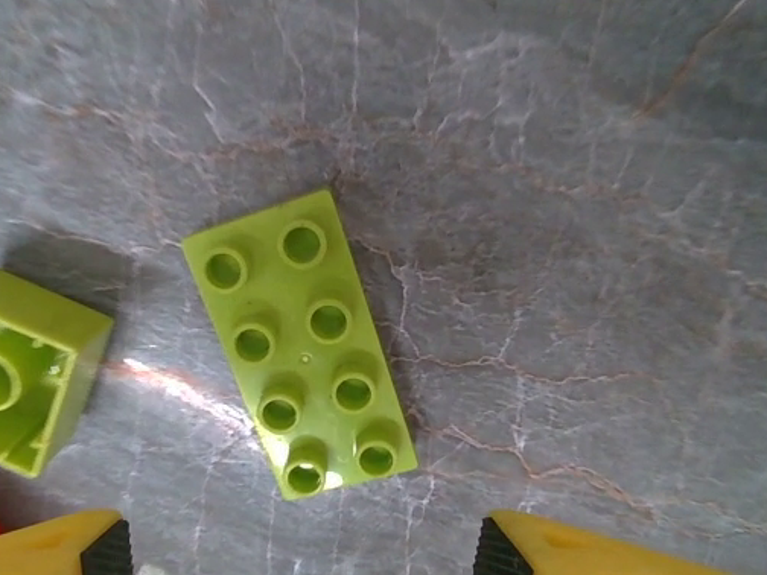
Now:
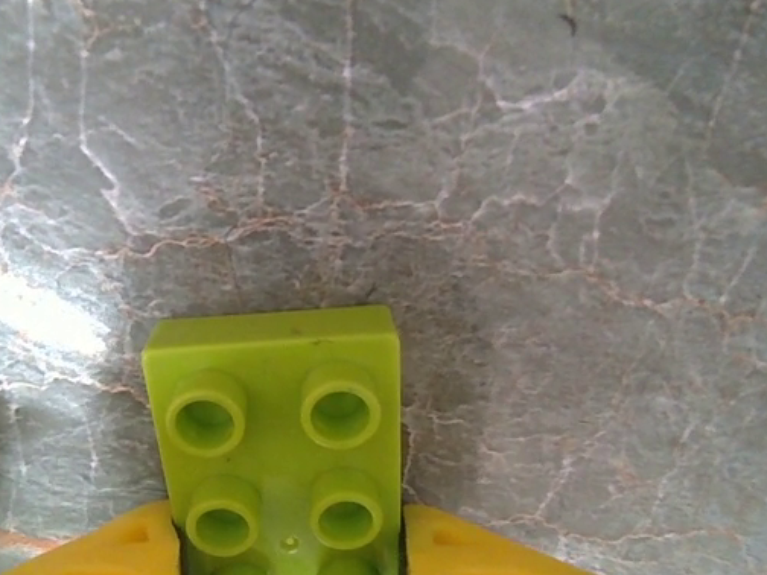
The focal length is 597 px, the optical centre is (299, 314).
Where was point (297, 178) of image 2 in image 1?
[325, 104]
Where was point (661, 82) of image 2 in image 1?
[553, 38]
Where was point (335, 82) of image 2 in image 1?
[348, 43]
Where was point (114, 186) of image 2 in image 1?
[213, 111]
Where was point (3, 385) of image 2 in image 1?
[132, 249]
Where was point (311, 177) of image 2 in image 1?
[334, 103]
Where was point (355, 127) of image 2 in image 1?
[361, 70]
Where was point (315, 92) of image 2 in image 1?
[336, 49]
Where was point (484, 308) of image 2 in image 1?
[450, 192]
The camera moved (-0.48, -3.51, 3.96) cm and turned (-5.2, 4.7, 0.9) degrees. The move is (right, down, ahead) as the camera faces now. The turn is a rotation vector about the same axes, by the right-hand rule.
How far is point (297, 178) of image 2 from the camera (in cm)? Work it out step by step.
In image 1: (325, 104)
Lens distortion: small
Without the rotation = (325, 104) rotated by (5.2, -4.7, -0.9) degrees = (272, 41)
Shift in y = 41 − 178 = -137 px
Pixels from centre = 41 − 314 = -273 px
Depth = (focal length × move down − pixels from centre × move ahead) / shift = (597 × (-3.51) − (-273) × 3.96) / (-137) = (-2095.47 − (-1081.08)) / (-137) = -1014.39 / (-137) = 7.4 cm
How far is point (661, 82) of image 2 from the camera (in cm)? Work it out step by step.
In image 1: (553, 38)
Lens distortion: small
Without the rotation = (553, 38) rotated by (5.2, -4.7, -0.9) degrees = (503, -25)
Shift in x = 503 − 661 = -158 px
Pixels from centre = 503 − 299 = 204 px
Depth = (focal length × move right − pixels from centre × move ahead) / shift = (597 × (-0.48) − 204 × 3.96) / (-158) = (-286.56 − 807.84) / (-158) = -1094.4 / (-158) = 6.9 cm
